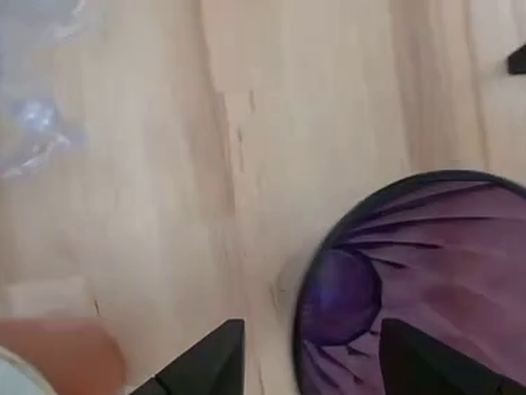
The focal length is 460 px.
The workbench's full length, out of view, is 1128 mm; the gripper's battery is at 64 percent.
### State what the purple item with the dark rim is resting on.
The purple item is on a light wooden surface.

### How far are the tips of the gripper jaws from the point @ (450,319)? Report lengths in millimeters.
That's about 193 mm.

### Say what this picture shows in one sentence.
A close view of a light wooden surface with a dark-rimmed purple round item, part of an orange item with a pale rim, some clear plastic and black gripper fingers.

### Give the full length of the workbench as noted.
The workbench's full length is 1128 mm.

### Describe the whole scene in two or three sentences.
A light wooden surface is seen from above, with a large purple, dark-rimmed round item at the lower right that is partly cut off by the frame. Clear, shiny plastic lies at the upper left, and an orange item with a pale rim shows at the lower left. Two black gripper fingers reach in from the bottom edge, and a small piece of something black is visible at the upper right.

